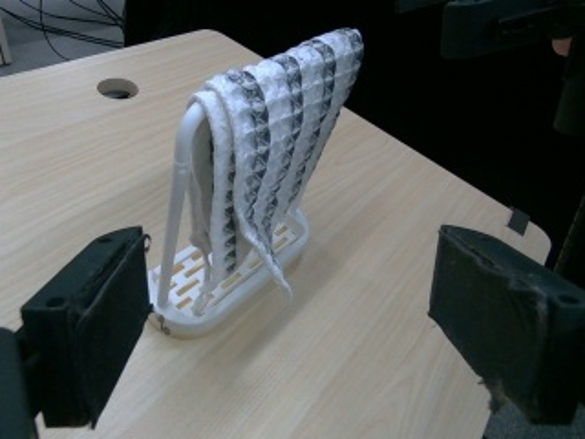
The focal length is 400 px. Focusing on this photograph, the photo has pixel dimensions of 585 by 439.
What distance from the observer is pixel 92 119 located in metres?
0.428

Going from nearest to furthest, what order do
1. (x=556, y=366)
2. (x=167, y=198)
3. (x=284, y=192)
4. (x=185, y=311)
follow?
(x=556, y=366) < (x=284, y=192) < (x=185, y=311) < (x=167, y=198)

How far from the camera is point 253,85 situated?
17.9 cm

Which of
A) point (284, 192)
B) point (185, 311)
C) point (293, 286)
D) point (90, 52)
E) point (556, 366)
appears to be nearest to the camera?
point (556, 366)

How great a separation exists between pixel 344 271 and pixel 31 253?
0.270 m

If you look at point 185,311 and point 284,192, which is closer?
point 284,192

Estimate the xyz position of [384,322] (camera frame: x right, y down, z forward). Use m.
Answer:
(0.080, 0.090, 0.354)

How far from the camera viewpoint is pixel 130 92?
50.5cm

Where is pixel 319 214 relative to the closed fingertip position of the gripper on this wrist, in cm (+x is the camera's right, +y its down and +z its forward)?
(2.7, -1.2, 30.9)

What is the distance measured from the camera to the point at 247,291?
1.015 ft

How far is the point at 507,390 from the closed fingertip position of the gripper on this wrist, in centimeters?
6.0

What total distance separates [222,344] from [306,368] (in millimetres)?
67

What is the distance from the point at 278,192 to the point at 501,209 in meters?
0.382

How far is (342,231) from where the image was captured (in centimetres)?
41.6

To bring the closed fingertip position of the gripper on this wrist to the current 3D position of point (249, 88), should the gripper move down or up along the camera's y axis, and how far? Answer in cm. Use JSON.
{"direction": "up", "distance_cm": 6.6}

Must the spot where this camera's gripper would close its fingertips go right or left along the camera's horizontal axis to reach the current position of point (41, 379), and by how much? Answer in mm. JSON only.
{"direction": "left", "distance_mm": 40}

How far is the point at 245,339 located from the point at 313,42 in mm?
215

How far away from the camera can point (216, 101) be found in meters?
0.168

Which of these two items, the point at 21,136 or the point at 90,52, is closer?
the point at 21,136

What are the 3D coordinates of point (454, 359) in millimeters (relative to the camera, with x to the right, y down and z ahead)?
(137, 119, 349)

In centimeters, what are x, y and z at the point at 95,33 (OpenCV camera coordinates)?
(-90.6, -85.8, 175.2)

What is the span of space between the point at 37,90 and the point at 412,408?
50.3 centimetres

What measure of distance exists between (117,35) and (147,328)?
1.915 metres

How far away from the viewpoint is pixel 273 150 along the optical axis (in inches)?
8.02

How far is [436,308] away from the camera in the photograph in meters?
0.099

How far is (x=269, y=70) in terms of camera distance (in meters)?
0.191

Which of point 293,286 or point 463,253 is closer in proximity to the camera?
point 463,253
